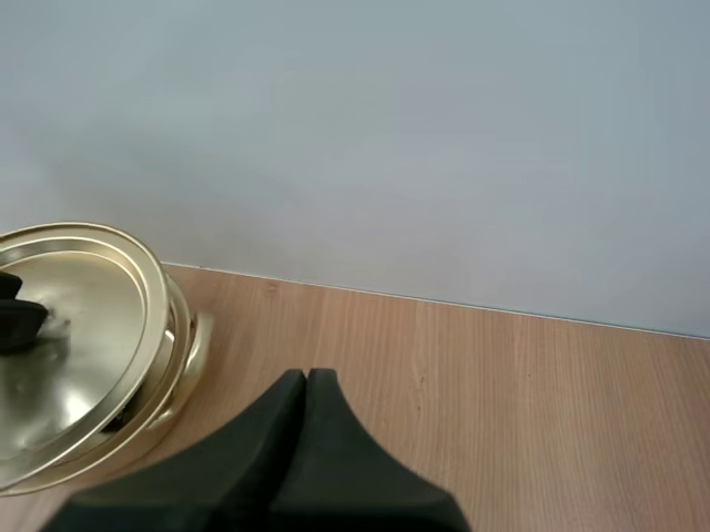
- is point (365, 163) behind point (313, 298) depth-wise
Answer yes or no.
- no
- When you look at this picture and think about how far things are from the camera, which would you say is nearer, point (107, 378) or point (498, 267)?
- point (107, 378)
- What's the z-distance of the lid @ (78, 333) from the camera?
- 278 mm
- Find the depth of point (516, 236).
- 299 mm
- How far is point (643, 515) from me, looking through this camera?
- 283 mm
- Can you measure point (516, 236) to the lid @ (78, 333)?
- 300 mm
